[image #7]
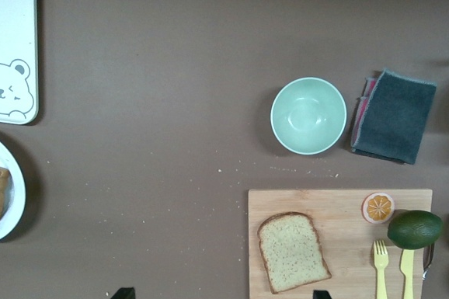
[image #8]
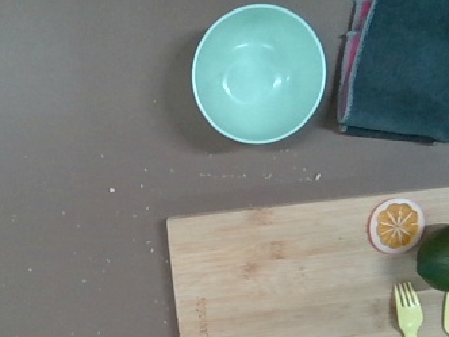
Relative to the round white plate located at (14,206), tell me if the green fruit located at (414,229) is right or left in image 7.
right

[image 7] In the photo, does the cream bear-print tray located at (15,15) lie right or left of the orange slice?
left

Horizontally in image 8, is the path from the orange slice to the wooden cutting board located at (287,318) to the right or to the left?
left

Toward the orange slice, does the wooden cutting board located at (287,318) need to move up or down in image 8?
up

